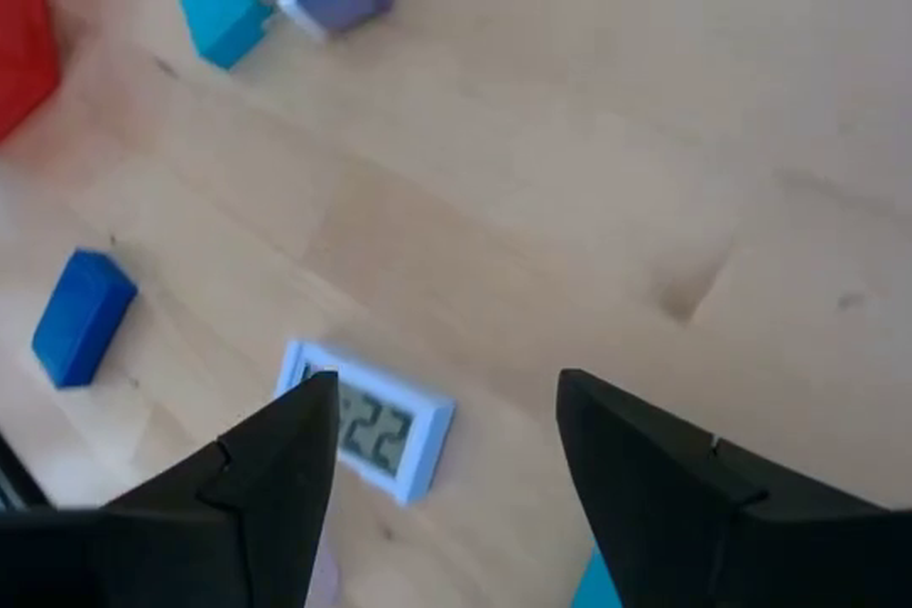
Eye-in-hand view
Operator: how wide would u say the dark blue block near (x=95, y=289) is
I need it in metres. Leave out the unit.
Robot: 0.035
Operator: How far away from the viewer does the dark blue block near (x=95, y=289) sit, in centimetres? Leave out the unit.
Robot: 25.8
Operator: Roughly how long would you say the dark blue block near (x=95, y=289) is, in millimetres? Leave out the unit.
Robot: 64
